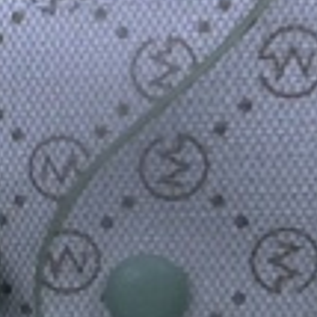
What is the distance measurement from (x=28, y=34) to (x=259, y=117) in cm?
2.9

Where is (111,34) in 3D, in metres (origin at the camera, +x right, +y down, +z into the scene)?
(-0.006, -0.015, 0.076)

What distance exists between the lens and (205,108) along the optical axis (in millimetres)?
76

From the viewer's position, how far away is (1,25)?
7.6cm

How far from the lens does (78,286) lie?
80mm

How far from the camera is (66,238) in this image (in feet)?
0.261

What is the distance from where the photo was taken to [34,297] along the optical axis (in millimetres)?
82

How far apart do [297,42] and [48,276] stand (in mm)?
41

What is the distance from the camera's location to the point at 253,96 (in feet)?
0.248

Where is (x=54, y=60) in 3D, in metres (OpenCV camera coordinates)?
(-0.013, -0.012, 0.077)

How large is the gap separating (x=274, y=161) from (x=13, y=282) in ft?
0.119

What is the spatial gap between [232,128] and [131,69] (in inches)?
0.54

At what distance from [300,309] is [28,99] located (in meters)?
0.042

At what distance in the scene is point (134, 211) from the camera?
79mm

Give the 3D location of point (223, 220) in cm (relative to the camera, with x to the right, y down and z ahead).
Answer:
(0.8, 0.7, 7.9)

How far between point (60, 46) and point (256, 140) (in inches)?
1.01

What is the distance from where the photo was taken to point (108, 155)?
0.078 metres

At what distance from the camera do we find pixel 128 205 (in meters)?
0.079
